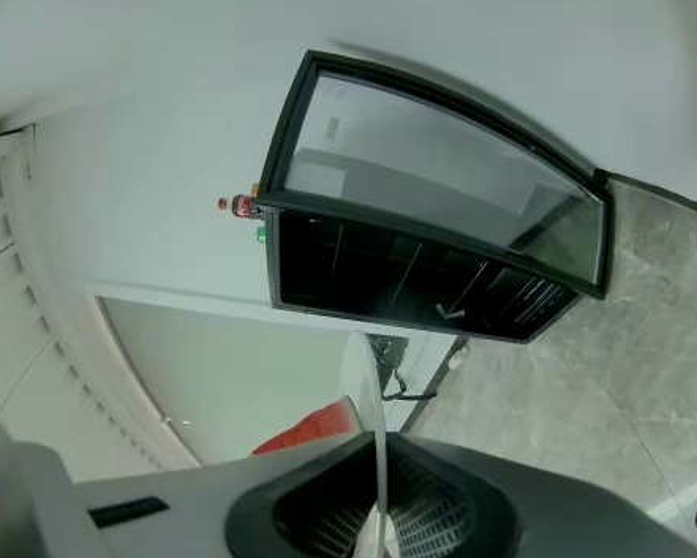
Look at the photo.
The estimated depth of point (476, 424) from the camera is 1.076 metres.
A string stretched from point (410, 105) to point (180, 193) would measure 0.913 metres.
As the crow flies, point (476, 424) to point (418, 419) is 0.794 metres.
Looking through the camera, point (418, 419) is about 1.759 metres away.
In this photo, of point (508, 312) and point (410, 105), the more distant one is point (508, 312).
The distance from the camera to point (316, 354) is 1.531 metres.
